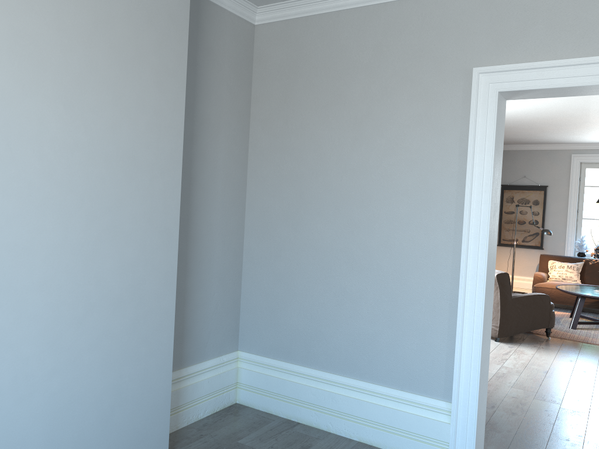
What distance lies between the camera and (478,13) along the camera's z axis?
111 inches

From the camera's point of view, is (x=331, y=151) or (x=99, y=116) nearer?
(x=99, y=116)

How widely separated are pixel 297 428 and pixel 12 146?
232 cm

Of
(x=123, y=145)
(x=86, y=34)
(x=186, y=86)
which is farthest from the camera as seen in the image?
(x=186, y=86)

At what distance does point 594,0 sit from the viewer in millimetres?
2533

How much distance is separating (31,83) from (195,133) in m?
1.24

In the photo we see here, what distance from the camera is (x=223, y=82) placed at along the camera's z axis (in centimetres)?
339

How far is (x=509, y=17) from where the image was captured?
274cm

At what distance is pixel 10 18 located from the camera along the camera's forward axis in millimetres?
1942

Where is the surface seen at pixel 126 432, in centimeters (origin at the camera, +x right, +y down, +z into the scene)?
(-84, 103, 253)

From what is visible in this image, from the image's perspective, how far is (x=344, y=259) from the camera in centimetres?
325

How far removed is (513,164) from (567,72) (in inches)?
291

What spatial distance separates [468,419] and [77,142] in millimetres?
2423

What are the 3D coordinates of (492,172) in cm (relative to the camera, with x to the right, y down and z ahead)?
(103, -26, 277)

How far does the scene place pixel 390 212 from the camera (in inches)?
122

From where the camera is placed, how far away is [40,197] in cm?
208

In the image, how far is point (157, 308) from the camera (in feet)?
8.70

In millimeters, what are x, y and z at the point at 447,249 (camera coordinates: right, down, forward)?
(831, 158, 2906)

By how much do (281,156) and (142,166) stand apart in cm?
119

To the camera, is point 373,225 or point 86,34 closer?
point 86,34

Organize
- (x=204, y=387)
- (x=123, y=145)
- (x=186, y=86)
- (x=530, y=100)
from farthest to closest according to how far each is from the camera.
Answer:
1. (x=530, y=100)
2. (x=204, y=387)
3. (x=186, y=86)
4. (x=123, y=145)

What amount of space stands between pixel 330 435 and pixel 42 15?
271 cm

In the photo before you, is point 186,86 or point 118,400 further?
point 186,86
